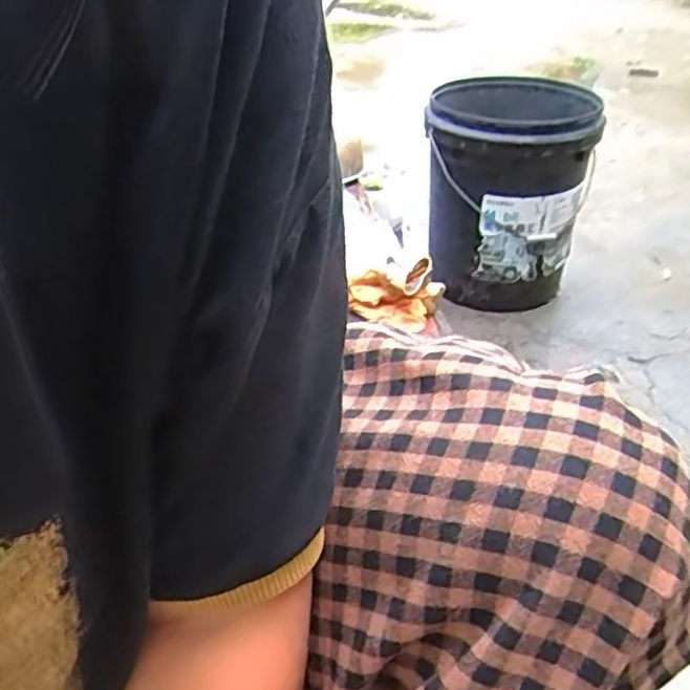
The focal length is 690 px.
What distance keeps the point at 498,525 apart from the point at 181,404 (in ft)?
0.400

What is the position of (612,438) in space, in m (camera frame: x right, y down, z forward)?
(0.097, 0.034, 0.250)

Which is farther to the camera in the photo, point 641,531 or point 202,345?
point 641,531

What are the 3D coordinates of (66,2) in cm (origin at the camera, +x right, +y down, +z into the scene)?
(-6.1, -7.5, 15.2)

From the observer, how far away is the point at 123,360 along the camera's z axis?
0.184 meters

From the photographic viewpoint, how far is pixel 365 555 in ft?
0.917

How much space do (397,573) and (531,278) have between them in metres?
1.127

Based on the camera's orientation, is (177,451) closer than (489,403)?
Yes

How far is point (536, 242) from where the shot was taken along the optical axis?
4.265 ft

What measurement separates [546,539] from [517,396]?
0.057 metres

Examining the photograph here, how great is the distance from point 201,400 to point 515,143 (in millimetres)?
1091

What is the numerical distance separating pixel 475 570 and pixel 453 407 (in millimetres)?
67

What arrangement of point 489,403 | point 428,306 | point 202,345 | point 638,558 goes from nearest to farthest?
point 202,345
point 638,558
point 489,403
point 428,306

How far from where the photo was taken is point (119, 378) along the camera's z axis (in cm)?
18.6

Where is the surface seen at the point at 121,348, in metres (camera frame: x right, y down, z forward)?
(-0.060, 0.001, 0.183)

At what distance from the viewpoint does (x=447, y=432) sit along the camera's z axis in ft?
0.898

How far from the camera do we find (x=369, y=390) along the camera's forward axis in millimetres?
323

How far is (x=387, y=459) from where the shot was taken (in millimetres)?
282

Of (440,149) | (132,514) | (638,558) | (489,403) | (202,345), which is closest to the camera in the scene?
(202,345)

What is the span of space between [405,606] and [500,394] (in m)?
0.089

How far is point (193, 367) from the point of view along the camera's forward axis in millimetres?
191

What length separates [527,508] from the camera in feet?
0.792
